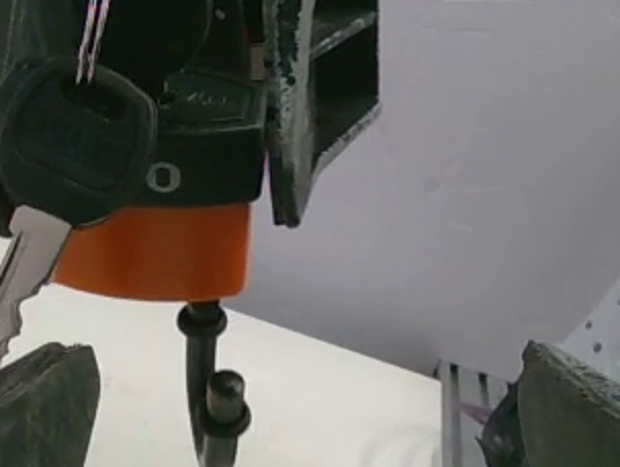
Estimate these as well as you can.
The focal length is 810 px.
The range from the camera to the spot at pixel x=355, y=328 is 78.8 cm.
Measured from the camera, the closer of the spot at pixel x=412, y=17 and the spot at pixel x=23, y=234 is the spot at pixel x=23, y=234.
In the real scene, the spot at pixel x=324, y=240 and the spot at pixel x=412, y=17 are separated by 21.8 cm, point to point.
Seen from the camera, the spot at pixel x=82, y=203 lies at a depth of 12.3 cm.
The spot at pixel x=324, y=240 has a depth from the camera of 76.7 cm.
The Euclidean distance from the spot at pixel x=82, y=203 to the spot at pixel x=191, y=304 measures 4.5 cm.
